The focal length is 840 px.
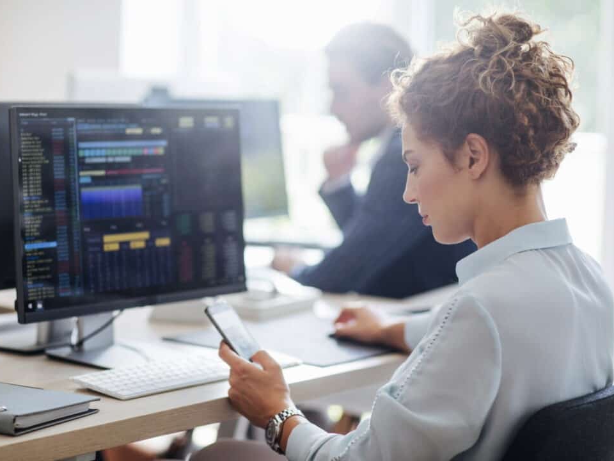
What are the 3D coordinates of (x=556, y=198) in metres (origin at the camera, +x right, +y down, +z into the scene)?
(0.88, -0.11, 2.97)

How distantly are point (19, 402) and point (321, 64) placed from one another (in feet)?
10.00

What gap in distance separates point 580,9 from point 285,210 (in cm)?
133

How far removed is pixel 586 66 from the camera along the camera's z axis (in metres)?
2.92

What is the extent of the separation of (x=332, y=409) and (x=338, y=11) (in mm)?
2090

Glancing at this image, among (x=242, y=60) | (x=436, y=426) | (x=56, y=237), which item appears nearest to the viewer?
(x=436, y=426)

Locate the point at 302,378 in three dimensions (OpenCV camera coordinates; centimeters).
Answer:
(-1, 26, 148)

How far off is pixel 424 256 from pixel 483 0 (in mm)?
1407

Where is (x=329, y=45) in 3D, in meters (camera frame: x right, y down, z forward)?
(0.07, -0.59, 2.70)

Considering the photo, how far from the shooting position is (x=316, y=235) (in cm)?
399

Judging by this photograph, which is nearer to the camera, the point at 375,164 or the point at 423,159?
the point at 423,159

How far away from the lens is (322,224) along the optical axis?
399cm

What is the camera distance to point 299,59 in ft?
13.3

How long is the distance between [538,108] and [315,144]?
2.87 metres

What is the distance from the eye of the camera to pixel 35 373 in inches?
57.8

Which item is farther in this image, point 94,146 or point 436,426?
point 94,146

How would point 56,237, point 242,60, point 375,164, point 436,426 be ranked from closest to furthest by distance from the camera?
point 436,426
point 56,237
point 375,164
point 242,60

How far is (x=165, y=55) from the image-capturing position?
441cm

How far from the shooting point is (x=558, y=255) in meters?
1.15

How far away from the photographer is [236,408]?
1372mm

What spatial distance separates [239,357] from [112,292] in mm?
310

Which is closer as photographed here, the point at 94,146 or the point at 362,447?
the point at 362,447

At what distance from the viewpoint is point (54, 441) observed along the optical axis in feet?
3.75
